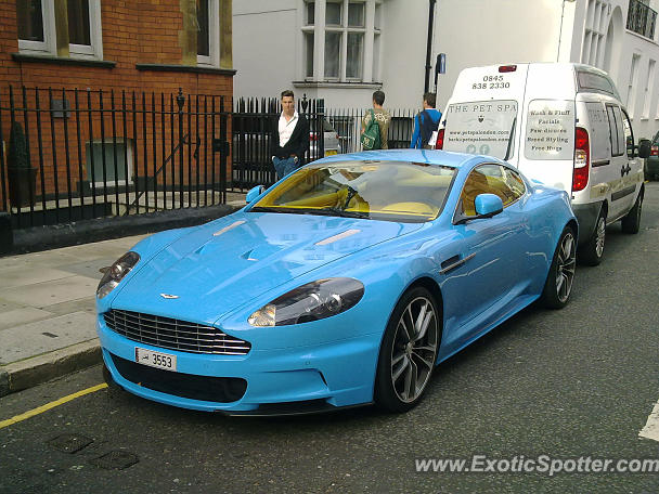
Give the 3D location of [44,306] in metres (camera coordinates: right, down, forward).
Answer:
(-2.37, 0.49, 5.62)

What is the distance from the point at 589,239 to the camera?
770 centimetres

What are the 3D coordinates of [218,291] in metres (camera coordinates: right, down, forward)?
(-0.59, 0.24, 3.57)

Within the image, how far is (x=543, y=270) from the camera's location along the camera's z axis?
5815 millimetres

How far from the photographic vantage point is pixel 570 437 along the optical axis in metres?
3.64

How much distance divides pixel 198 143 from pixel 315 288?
21.8 feet

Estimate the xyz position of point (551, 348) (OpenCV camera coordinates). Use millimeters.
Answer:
(1678, 767, 5108)

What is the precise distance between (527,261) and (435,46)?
16.6 metres

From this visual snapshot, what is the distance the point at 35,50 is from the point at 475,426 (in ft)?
29.9

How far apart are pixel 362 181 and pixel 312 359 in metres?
2.00

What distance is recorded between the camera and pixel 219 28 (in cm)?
1260

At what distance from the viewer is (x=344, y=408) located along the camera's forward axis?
358cm

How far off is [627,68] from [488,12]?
28.3 feet

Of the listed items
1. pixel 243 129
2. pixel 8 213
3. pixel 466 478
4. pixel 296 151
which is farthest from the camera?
pixel 243 129

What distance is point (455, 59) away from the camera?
67.2 ft

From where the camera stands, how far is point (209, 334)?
11.1ft

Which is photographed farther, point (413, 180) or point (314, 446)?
point (413, 180)

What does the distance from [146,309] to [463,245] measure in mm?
2071

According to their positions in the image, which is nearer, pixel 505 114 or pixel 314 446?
pixel 314 446

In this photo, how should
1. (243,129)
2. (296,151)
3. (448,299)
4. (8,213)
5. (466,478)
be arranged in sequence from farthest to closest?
(243,129) → (296,151) → (8,213) → (448,299) → (466,478)

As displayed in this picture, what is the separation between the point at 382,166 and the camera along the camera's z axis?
519 cm

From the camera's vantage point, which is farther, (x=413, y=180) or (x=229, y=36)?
(x=229, y=36)

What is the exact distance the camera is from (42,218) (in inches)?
339
